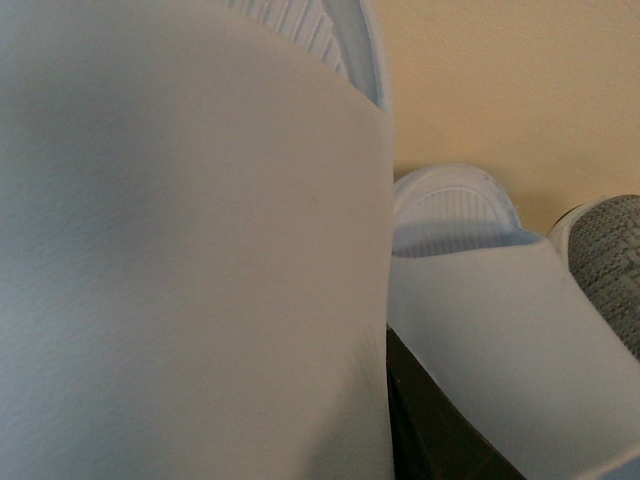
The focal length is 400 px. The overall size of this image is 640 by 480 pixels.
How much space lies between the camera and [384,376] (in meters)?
0.072

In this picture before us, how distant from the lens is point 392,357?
0.074 meters

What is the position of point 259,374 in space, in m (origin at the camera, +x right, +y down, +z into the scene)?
(-0.009, 0.020, 0.061)

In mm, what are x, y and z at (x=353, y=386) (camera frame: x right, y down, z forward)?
(6, 24, 68)

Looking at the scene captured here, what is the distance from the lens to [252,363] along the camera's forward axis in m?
0.061

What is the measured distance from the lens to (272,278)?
0.214ft

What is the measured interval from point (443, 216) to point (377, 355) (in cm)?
10.5

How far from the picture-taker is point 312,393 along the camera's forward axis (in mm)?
64

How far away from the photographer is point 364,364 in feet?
0.241

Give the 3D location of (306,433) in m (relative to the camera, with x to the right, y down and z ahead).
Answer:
(-0.002, 0.029, 0.061)

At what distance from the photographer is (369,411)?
68 millimetres

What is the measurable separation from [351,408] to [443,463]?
0.63 inches

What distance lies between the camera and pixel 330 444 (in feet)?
0.198

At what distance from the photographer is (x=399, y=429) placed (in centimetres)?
6.5
